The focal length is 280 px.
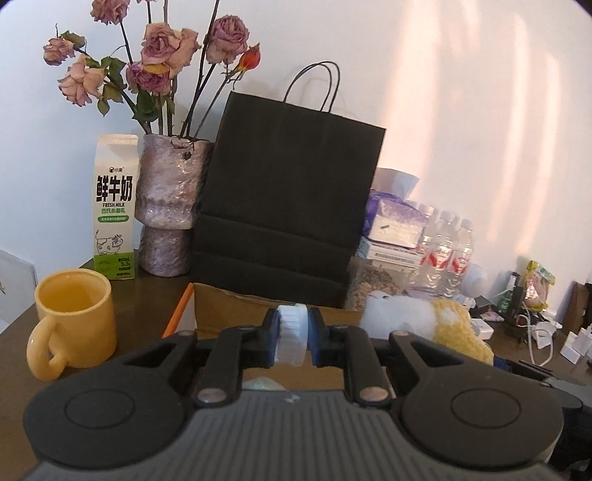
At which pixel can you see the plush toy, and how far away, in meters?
(418, 318), 0.206 meters

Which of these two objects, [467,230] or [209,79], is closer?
[209,79]

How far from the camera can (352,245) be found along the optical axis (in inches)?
17.41

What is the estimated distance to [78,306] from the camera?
25.9 cm

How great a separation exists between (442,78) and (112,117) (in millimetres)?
726

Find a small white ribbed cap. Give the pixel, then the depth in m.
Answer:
[292, 339], 0.134 m

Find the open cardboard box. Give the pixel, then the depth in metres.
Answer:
(229, 311), 0.342 metres

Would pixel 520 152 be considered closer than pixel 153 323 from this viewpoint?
No

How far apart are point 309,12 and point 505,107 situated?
0.531 meters

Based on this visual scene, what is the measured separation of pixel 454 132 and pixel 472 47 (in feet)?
0.833

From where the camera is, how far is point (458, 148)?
1.701ft

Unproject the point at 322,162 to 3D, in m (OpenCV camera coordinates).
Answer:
(0.044, -0.128, 0.406)

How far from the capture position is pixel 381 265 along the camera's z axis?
0.441 metres

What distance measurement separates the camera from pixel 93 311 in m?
0.215

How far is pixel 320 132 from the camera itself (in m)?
0.394

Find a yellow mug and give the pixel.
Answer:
[72,326]

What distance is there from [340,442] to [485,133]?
720mm

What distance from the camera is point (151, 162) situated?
37.6cm

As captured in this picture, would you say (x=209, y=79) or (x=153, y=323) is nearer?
(x=153, y=323)

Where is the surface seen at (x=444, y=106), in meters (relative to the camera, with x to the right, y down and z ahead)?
(0.333, -0.310, 0.486)

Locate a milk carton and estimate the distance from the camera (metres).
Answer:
[115, 207], 0.355 metres

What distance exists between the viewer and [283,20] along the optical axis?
1.355 ft

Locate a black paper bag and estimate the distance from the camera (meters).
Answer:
(285, 204), 0.424 meters
